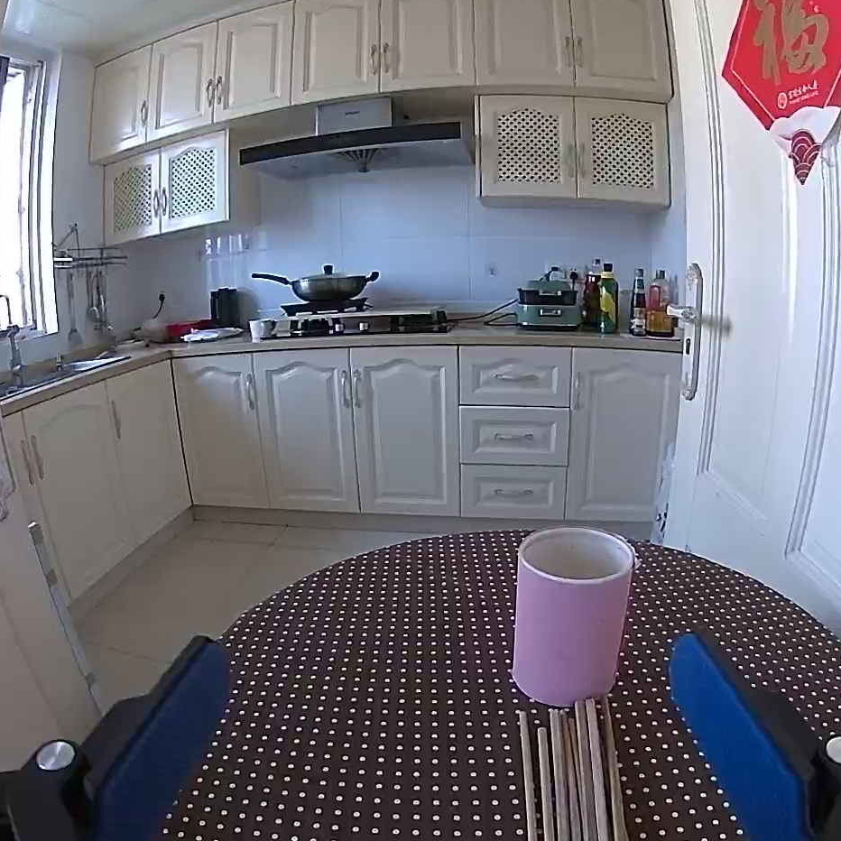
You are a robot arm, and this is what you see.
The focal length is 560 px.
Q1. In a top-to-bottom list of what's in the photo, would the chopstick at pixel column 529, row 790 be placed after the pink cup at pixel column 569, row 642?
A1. yes

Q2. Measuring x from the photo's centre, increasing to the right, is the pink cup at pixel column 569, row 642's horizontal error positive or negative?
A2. positive

